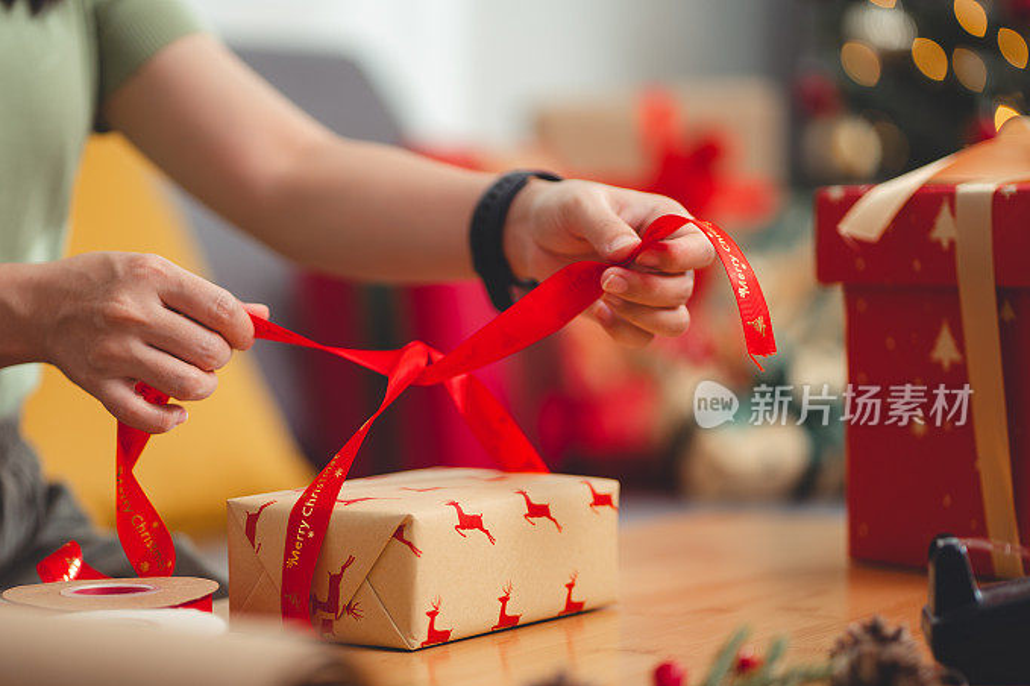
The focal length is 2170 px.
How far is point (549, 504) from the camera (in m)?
1.085
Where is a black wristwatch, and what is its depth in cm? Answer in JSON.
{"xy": [495, 237], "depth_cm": 126.7}
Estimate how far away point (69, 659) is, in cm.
77.7
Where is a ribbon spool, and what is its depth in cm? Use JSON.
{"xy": [119, 594], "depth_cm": 101.7}
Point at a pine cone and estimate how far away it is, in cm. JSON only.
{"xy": [879, 677], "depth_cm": 87.0}
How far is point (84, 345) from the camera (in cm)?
105.4
